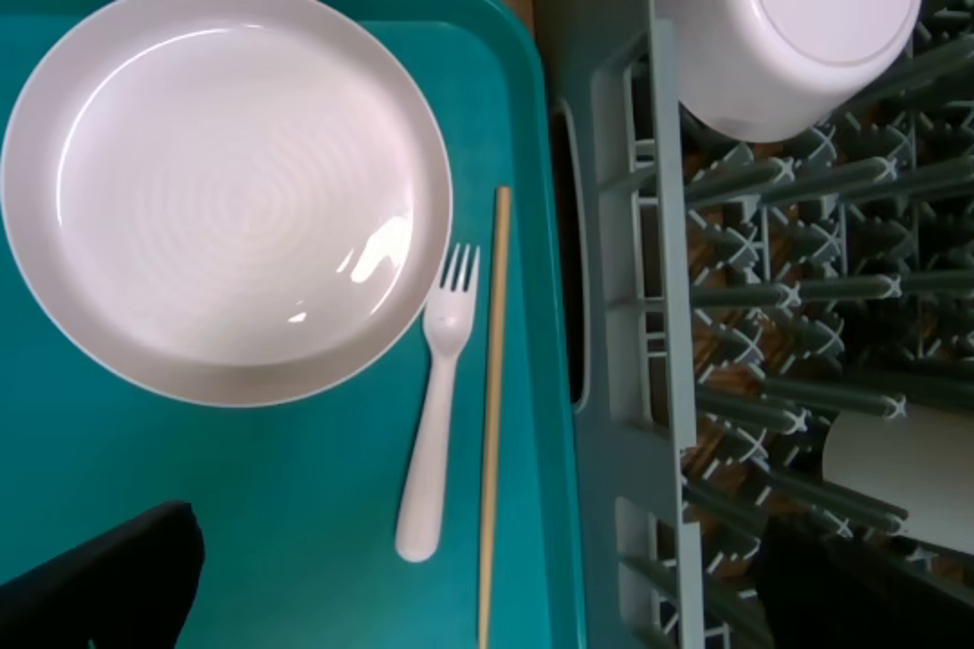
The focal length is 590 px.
Left or right of the claw is the teal tray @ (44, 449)? Answer in a sentence.

For alignment with the teal tray, the direction of travel is left.

Left or right of the claw is the fork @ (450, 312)? Answer in a sentence.

For alignment with the fork, the direction of travel is left.

Left or right of the claw is the pale plate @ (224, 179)? Answer in a sentence.

For alignment with the pale plate, the direction of travel is left.

Along the line the hand is pointing, how far ahead of the fingertips does the fork lie? Answer in a sentence.

Projected onto the approach axis, the distance from the fingertips to the fork comes to 195 mm.

